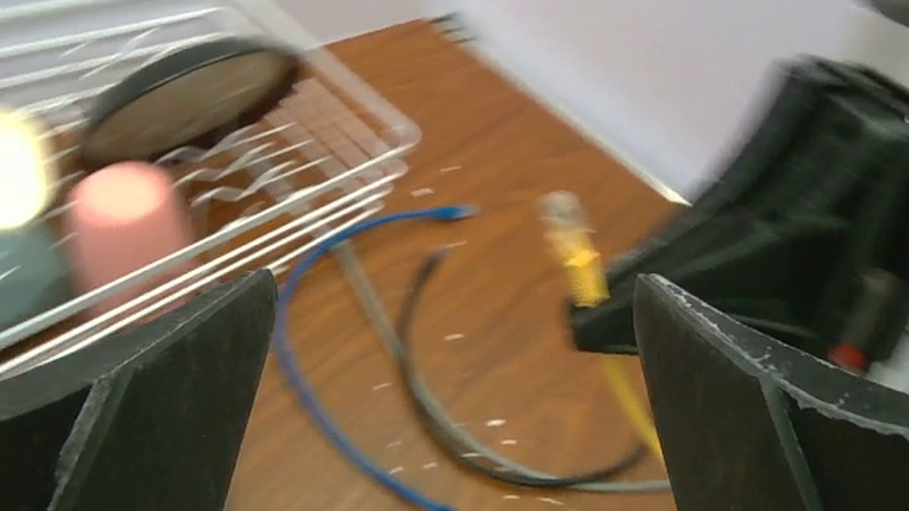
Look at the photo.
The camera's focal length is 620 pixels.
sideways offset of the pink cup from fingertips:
0.222 m to the left
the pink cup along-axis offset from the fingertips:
0.166 m
